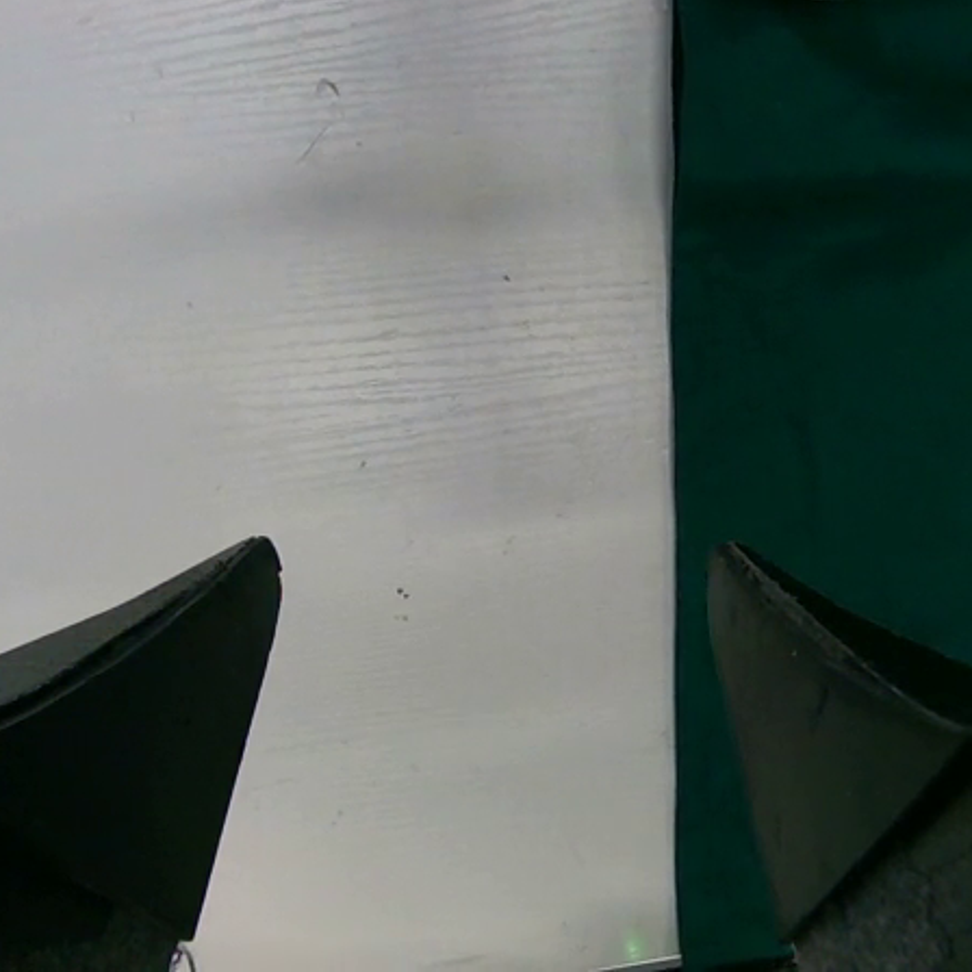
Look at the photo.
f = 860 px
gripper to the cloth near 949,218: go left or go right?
Right.
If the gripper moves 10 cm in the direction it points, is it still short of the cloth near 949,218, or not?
Yep.
